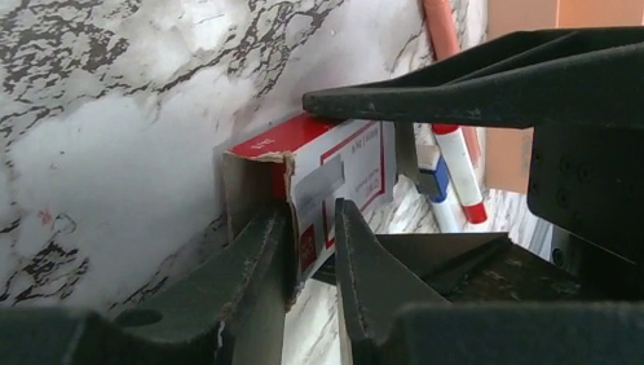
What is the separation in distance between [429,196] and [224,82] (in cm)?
16.2

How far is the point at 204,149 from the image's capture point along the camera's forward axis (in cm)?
13.2

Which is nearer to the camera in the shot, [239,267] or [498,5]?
[239,267]

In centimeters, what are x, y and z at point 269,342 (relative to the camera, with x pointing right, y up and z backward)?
(-0.9, -2.8, -10.0)

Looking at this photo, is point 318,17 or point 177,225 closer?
point 177,225

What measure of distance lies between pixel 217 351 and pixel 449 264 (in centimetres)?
10.6

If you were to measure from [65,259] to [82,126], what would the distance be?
0.024m

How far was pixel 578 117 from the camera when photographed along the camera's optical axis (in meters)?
0.119

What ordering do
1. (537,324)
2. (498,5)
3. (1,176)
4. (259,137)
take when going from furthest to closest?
(498,5) → (259,137) → (1,176) → (537,324)

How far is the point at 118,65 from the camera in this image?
106 mm

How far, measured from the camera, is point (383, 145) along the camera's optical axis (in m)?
0.192

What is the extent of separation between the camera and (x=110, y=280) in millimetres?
113

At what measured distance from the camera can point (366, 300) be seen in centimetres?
8.2

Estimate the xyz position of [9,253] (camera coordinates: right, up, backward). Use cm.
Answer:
(-5.1, -1.1, -9.4)

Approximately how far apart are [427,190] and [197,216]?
15.4 centimetres

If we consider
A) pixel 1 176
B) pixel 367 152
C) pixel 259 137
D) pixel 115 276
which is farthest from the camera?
pixel 367 152

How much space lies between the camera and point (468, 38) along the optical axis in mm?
312

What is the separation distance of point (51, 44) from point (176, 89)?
31 millimetres

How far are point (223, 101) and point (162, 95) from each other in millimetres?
20

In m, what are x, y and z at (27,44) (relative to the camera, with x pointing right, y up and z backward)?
(-0.047, 0.022, -0.090)

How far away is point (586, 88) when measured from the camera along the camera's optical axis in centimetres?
11.7

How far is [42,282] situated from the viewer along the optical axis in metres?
0.100
